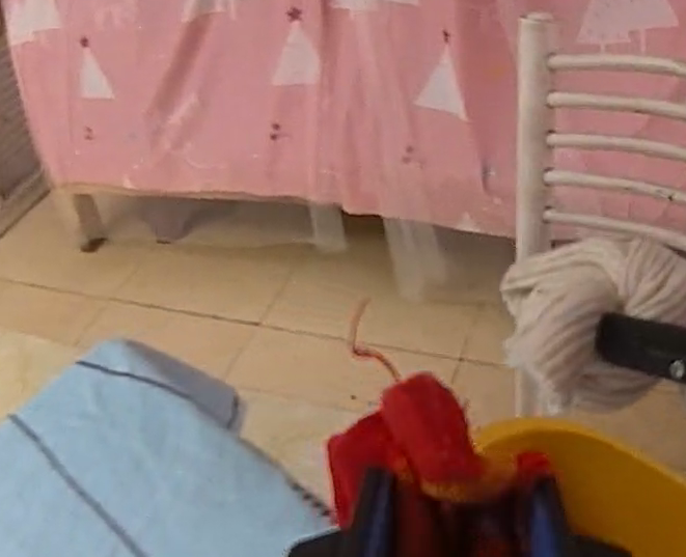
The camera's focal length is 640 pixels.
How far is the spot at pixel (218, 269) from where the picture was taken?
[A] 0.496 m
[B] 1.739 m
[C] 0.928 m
B
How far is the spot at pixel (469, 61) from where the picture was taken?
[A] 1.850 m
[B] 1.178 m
B
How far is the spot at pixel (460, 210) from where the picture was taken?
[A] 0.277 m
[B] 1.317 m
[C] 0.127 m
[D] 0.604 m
B
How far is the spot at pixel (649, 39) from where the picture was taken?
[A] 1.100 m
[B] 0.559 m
A
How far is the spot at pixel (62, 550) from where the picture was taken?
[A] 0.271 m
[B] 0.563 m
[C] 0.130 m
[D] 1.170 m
A
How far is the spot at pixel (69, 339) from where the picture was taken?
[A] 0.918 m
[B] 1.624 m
B
